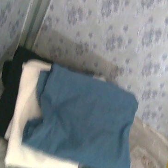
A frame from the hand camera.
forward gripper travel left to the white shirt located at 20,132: 20.0 centimeters.
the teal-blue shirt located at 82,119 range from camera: 36.8 centimeters.
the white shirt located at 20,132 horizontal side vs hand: Left.
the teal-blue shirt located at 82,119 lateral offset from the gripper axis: Right 0.9 centimeters.
